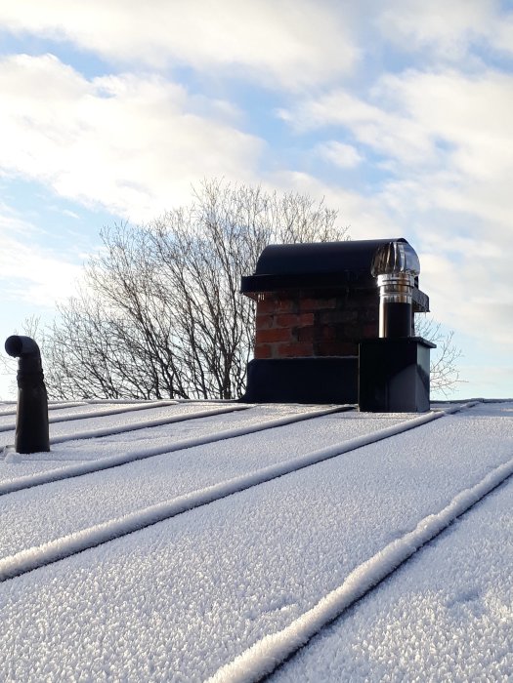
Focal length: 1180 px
(1) open gripper how much for the black vent pipe located at (29, 396)? Answer in metres.
Solution: 0.11 meters
(2) Measure the black vent pipe located at (29, 396) for me, longest side. Answer in metres.
Solution: 0.44 meters
